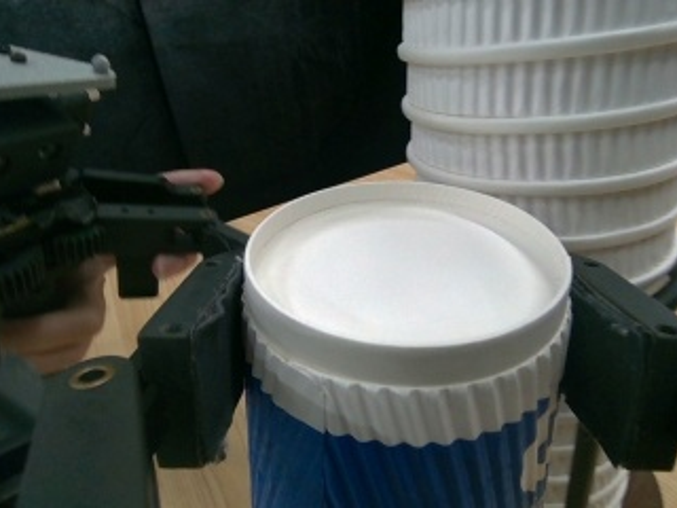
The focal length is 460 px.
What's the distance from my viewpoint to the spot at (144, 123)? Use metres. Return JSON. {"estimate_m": 1.127}
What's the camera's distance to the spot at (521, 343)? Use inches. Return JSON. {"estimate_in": 2.4}
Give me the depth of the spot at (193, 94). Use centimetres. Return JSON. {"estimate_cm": 116.0}
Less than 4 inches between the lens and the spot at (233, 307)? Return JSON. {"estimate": true}
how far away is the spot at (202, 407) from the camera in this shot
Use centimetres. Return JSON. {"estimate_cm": 6.5}
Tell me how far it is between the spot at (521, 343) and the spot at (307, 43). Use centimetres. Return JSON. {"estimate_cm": 129.9}
